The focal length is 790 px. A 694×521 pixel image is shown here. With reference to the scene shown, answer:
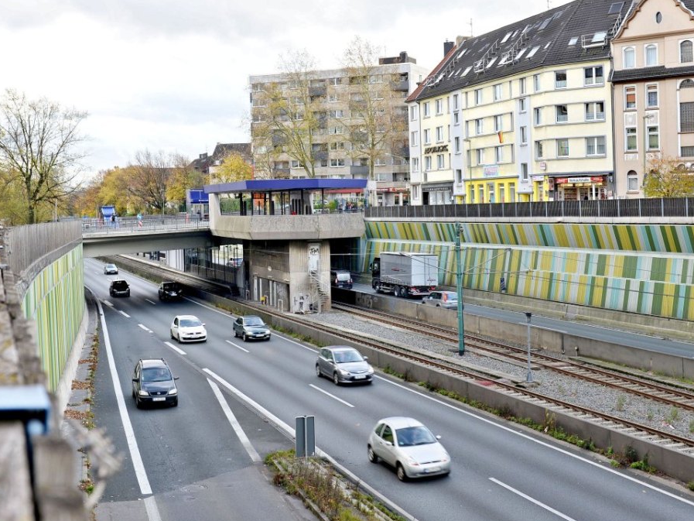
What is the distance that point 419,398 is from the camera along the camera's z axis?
32527mm

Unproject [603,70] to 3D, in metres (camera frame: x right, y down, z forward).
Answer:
(21.17, -15.67, 65.18)

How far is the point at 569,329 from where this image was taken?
4365 centimetres

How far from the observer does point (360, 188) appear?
68.2m

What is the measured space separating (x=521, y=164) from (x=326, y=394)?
44308mm

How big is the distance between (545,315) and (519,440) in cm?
2452

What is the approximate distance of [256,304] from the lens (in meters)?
64.2

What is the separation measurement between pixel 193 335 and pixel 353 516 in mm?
29748

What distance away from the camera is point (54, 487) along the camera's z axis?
199 centimetres

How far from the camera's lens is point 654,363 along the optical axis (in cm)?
3431

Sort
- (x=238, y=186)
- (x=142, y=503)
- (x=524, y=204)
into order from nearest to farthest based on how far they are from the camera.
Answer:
(x=142, y=503) → (x=524, y=204) → (x=238, y=186)

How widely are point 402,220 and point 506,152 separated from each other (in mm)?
13764

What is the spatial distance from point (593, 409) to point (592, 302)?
20138 mm

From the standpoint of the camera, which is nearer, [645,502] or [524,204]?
[645,502]

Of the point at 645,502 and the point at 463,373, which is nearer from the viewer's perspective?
the point at 645,502

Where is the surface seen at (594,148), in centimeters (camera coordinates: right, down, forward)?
(2070, -938, 6600)

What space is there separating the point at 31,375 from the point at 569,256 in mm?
50006

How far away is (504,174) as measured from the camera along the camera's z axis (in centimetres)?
7408

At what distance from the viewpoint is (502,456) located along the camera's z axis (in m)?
24.3

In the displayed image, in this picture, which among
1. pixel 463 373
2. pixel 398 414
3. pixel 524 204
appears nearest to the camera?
pixel 398 414

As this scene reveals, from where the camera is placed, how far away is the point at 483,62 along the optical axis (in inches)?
3101

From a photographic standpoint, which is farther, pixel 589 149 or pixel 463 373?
pixel 589 149

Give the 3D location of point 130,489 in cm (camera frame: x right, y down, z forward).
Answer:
(-572, 604, 2095)
